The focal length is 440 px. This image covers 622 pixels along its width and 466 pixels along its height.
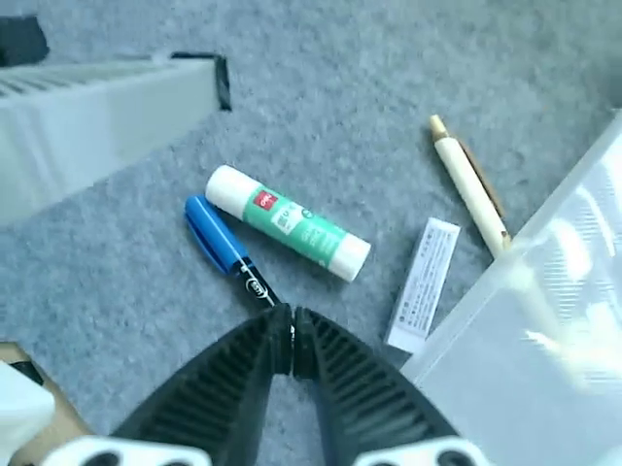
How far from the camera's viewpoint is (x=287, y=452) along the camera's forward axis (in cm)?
19.1

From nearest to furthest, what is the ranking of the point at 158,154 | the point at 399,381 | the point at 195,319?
the point at 399,381, the point at 195,319, the point at 158,154

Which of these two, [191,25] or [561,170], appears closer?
[561,170]

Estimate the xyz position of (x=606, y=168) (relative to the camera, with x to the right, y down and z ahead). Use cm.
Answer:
(13.8, -3.2, 21.4)

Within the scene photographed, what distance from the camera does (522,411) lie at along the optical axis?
189 millimetres

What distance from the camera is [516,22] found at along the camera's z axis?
0.776 feet

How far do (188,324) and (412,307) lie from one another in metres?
0.105

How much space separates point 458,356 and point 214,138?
162 mm

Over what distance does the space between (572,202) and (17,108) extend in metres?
0.219

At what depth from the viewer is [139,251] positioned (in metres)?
0.218

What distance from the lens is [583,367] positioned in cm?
19.1

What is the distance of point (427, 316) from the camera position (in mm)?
189

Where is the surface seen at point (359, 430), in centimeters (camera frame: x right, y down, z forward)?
(0.7, 3.7, 8.1)

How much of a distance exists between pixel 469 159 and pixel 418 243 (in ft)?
0.161

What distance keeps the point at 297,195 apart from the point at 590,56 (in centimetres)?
17.0

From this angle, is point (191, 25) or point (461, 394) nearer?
point (461, 394)

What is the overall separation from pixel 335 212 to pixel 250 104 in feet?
0.250

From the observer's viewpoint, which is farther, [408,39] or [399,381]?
[408,39]

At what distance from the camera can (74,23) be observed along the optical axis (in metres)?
0.255

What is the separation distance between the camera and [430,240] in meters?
0.197

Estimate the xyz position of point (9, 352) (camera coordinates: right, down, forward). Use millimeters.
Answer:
(-148, 57, 207)

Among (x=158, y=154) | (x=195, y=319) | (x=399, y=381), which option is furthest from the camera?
(x=158, y=154)

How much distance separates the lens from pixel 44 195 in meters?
0.081
